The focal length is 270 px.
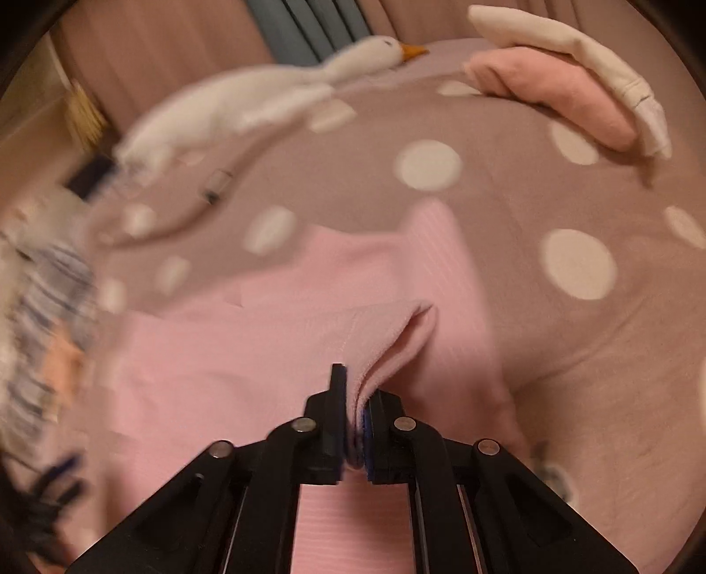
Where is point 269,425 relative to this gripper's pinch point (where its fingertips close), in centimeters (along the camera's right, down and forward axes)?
(-5.1, 3.8, 1.9)

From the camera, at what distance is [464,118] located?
25.1 centimetres

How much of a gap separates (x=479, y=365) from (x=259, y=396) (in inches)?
5.28

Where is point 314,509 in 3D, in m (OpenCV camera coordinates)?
(-0.019, 0.104, 0.108)

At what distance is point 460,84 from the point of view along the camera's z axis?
29.6 centimetres

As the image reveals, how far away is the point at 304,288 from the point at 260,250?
0.121 m

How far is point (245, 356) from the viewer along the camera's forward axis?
19.2 cm

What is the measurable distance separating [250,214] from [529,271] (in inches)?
13.34

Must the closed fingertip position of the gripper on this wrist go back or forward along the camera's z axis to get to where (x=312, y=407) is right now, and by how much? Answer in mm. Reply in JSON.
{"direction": "back", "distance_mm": 40}

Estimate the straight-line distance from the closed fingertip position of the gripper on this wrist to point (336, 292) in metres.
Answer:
0.093

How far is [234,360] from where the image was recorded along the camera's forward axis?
7.54 inches

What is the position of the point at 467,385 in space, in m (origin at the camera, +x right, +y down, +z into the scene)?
(0.055, 0.039, 0.117)

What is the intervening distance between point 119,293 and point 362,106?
0.547 m

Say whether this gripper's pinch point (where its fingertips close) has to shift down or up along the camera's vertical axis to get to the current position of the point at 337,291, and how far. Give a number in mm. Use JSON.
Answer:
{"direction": "up", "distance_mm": 46}

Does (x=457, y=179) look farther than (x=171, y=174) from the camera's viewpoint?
No

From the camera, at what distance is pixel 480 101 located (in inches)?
9.73

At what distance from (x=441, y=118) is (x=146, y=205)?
1.715 feet

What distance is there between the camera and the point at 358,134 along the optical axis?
0.298m

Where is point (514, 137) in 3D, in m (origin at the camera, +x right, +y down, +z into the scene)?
(0.182, -0.186, 0.223)

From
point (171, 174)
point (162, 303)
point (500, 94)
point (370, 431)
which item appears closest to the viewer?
point (370, 431)

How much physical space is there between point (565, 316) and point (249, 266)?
0.310m

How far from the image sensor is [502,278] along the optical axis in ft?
0.571

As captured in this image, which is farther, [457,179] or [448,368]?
[457,179]

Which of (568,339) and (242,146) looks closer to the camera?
(568,339)

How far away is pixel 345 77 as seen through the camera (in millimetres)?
528

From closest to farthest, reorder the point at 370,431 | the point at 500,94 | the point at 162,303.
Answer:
1. the point at 370,431
2. the point at 500,94
3. the point at 162,303

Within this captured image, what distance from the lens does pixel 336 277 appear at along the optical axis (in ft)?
0.714
